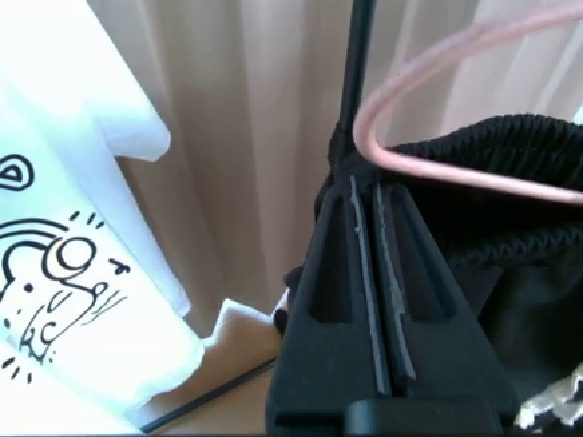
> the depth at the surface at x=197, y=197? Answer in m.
Around 0.791 metres.
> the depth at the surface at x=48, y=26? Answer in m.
Around 0.380 metres.
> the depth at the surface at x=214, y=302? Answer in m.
Around 1.063 metres.
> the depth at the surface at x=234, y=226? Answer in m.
Around 0.841 metres.
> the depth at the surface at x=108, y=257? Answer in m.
Around 0.481 metres.
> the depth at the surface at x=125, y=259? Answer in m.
Around 0.500 metres.
